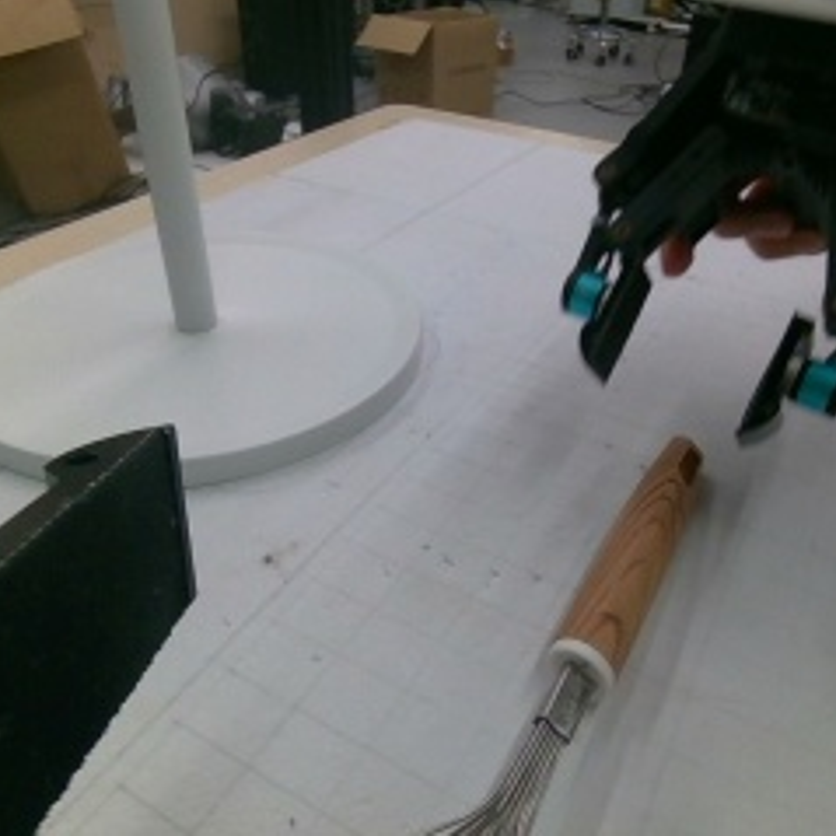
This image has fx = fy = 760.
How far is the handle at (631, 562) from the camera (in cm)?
23.0
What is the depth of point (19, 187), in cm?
196.9
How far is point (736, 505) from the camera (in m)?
0.28
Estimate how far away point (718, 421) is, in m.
0.33
